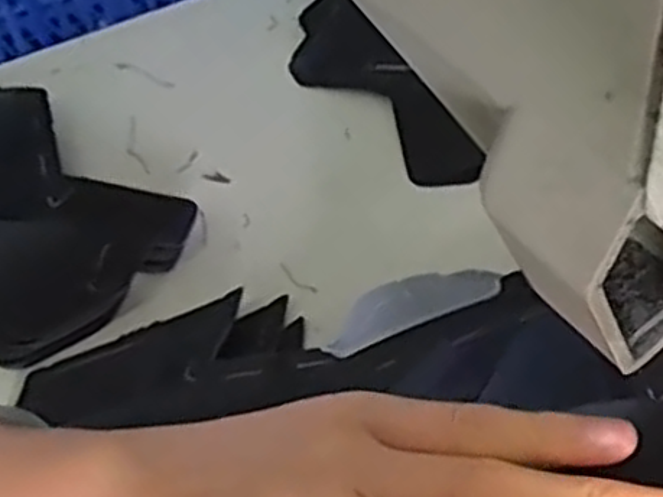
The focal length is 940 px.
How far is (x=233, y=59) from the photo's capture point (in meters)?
0.674

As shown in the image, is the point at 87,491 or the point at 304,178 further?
the point at 304,178

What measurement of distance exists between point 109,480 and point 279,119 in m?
0.392

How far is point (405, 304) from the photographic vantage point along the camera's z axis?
0.449 metres

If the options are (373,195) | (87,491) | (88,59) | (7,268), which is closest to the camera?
(87,491)

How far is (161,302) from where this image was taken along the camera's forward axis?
20.17 inches

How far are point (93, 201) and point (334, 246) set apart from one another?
132mm

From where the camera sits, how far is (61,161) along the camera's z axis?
582 mm

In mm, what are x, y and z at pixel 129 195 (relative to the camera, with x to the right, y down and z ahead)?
(-107, -27, 548)

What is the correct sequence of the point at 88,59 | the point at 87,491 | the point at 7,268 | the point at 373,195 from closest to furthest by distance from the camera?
the point at 87,491, the point at 7,268, the point at 373,195, the point at 88,59

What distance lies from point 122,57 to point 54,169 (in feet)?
0.458

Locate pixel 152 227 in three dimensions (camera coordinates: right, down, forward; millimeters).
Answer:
(-93, -10, 532)

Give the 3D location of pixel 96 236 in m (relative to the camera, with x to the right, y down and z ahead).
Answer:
(-0.120, -0.005, 0.525)

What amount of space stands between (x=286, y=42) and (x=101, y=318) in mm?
277

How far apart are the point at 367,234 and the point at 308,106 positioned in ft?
0.417

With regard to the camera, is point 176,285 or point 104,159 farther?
point 104,159

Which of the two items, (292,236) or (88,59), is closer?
(292,236)

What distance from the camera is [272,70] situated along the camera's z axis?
66.1 cm

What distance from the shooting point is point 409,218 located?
555mm

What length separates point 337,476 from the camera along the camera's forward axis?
21.4cm

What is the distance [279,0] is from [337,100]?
0.129 metres

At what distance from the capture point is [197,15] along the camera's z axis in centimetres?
71.5

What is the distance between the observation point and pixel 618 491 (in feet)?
0.631
